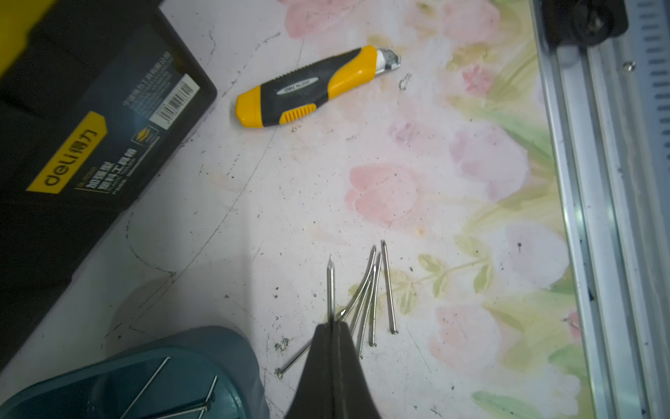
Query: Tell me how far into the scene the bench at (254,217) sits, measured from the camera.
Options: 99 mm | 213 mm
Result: 213 mm
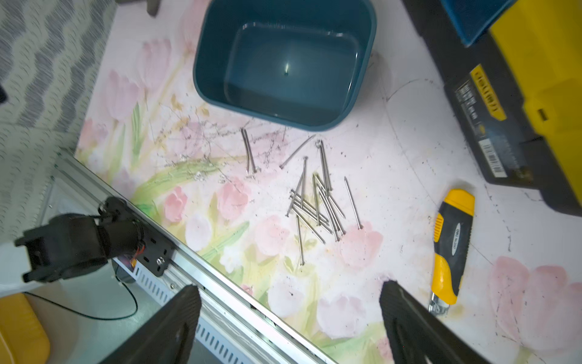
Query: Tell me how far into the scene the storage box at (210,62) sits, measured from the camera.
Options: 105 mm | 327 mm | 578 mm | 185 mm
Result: 327 mm
